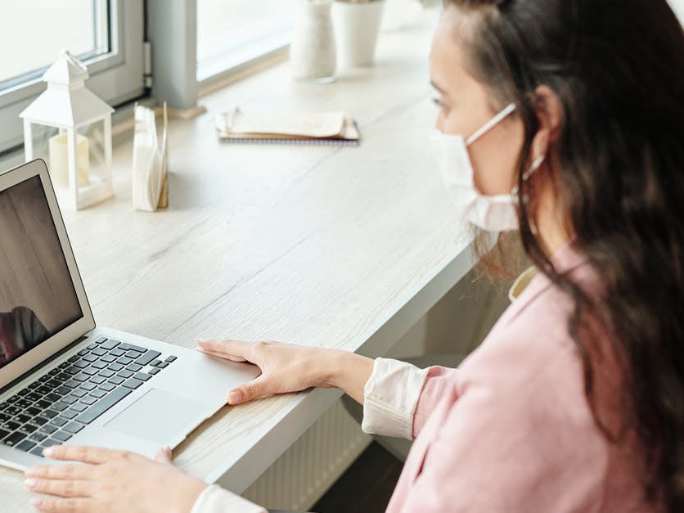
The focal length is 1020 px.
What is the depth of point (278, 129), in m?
1.958
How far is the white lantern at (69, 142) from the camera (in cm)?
160.5
